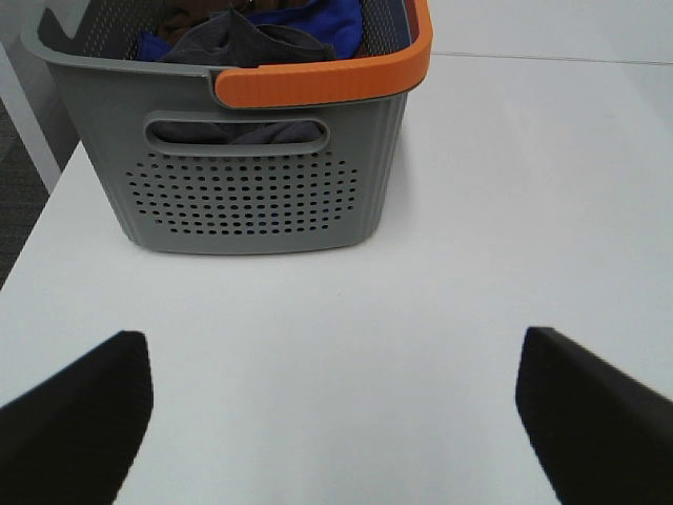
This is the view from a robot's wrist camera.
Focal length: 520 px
Is the dark navy-grey towel @ <247, 43> on the left or right of the gripper as seen in the photo? Tell me briefly.
Answer: Left for the dark navy-grey towel @ <247, 43>.
I'd like to know the vertical offset, gripper frame, from my fingers' line to the dark navy-grey towel @ <247, 43>. Tell me briefly.
Answer: About 6.2 centimeters up.
Distance the end effector must still advance to draw even with the dark navy-grey towel @ <247, 43>? Tell me briefly.
Answer: 40.3 centimeters from the fingertips.
